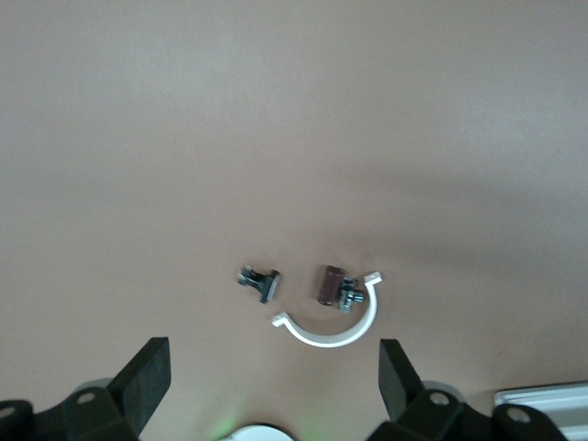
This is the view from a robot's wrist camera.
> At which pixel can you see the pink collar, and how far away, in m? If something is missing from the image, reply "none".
none
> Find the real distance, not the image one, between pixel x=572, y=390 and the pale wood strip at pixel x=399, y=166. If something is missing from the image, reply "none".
none
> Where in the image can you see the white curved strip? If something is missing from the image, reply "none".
x=335, y=333
